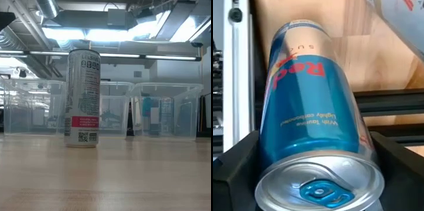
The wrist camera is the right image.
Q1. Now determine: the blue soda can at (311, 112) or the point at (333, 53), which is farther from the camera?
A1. the point at (333, 53)

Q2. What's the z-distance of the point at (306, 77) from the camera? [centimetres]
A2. 10.7 centimetres

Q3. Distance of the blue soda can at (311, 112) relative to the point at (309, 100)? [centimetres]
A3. 0.7 centimetres

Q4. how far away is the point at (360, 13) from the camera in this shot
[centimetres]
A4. 19.1 centimetres

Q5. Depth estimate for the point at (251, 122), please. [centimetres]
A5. 15.5 centimetres

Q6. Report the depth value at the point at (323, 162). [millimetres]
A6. 81 millimetres

